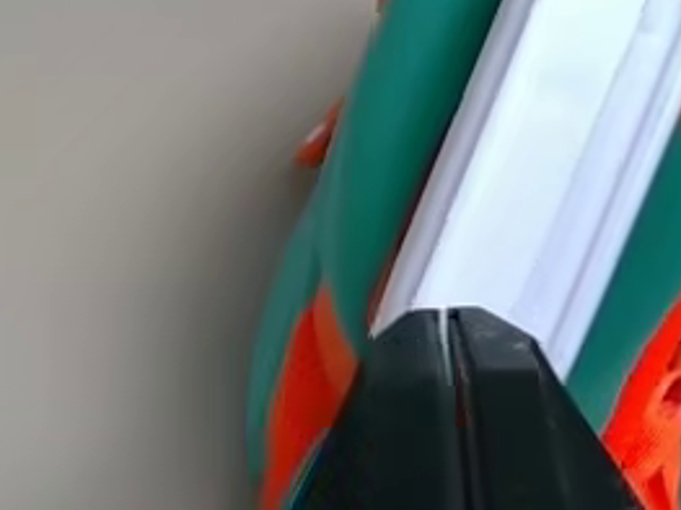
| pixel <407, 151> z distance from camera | 19.0 centimeters |
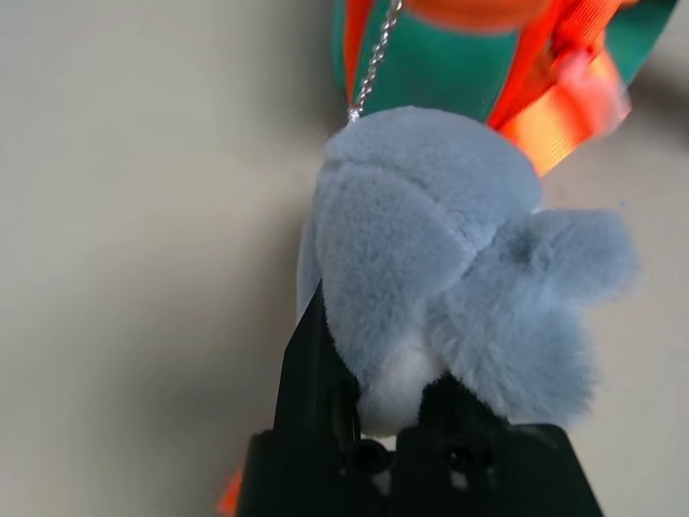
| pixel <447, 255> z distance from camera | 8.5 centimeters |
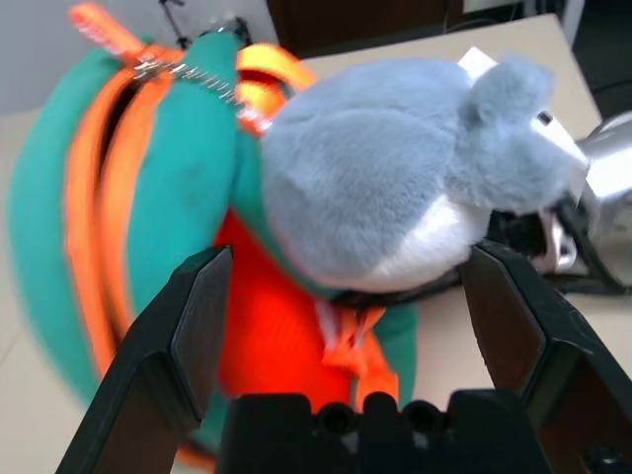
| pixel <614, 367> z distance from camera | 6.9 centimeters |
